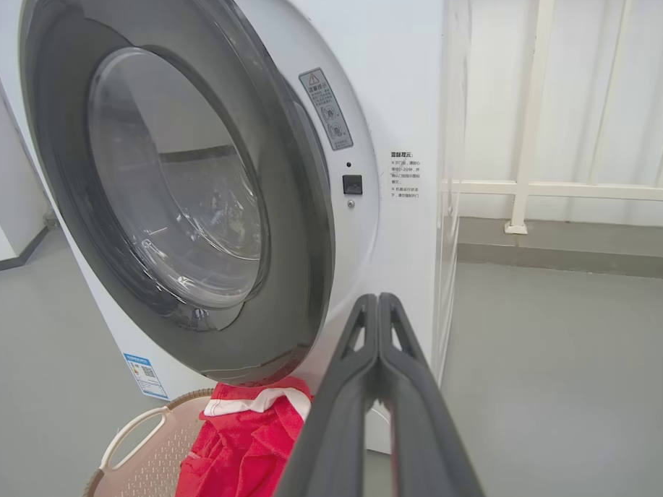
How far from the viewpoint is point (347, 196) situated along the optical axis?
420 millimetres

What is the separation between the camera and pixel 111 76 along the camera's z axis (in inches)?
17.67

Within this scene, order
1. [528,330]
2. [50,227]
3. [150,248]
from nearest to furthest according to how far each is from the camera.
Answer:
[150,248]
[528,330]
[50,227]

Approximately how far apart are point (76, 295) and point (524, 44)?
5.609 feet

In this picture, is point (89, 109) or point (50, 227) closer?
point (89, 109)

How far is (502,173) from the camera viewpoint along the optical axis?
122.6 cm

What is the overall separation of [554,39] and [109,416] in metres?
1.542

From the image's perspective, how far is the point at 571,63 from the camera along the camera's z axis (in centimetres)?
104.4

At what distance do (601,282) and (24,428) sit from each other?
1.536 meters

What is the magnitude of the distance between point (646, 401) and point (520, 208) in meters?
0.744

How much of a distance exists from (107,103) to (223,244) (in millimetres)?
224

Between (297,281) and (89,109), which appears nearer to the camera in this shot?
(297,281)

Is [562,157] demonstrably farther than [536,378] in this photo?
Yes

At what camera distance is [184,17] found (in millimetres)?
334

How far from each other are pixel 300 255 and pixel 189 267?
0.932 feet

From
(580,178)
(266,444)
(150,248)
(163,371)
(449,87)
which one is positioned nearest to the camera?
(449,87)

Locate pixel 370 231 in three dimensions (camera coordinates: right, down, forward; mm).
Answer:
(46, -20, 424)

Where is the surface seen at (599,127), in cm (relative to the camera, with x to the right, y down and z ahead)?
(85.0, -39.0, 106.7)

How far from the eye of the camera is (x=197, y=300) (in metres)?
0.521

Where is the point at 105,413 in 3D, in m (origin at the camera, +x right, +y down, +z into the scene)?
(-0.486, 0.356, 0.770)

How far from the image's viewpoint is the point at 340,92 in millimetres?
375

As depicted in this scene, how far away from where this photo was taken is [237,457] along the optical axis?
0.479 meters

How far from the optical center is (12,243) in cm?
151.4
